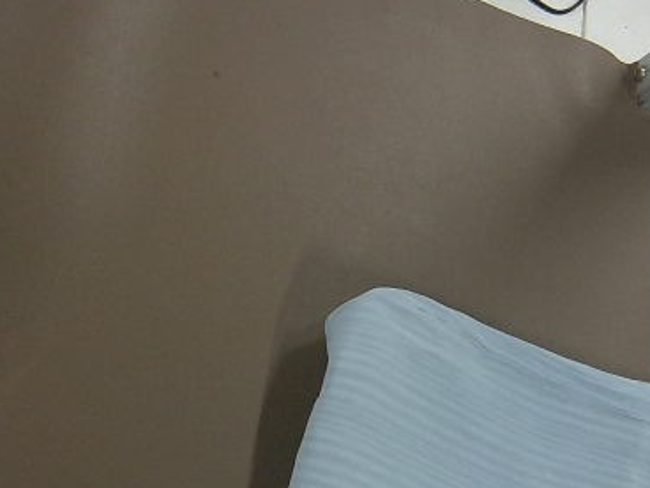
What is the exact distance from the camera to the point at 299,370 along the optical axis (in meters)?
0.36

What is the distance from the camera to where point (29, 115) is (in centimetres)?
35.7

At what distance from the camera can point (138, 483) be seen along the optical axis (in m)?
0.32

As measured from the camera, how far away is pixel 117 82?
380 millimetres

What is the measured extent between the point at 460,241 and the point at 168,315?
0.16m

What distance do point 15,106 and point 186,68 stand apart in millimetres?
83

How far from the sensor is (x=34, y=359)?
12.67 inches

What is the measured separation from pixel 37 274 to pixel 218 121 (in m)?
0.11

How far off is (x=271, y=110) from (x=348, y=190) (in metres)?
0.06

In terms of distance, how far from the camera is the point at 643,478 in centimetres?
41.3

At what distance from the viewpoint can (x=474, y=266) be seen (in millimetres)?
421

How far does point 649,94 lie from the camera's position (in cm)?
49.8

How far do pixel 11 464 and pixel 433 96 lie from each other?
0.28 metres

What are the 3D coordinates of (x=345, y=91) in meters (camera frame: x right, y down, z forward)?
(0.010, -0.079, 0.429)

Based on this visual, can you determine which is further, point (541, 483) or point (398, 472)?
point (541, 483)

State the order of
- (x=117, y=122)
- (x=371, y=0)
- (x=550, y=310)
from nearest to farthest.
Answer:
(x=117, y=122) < (x=550, y=310) < (x=371, y=0)

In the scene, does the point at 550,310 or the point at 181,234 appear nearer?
the point at 181,234

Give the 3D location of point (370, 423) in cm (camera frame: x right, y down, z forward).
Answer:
(2.0, 8.0, 36.5)

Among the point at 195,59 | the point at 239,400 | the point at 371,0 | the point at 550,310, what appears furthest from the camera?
the point at 371,0

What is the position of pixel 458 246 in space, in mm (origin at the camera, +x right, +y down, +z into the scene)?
(68, 1, 422)

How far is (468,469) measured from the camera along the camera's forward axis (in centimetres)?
37.7

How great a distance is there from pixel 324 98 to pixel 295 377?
147mm

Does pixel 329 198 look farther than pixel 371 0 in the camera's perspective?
No
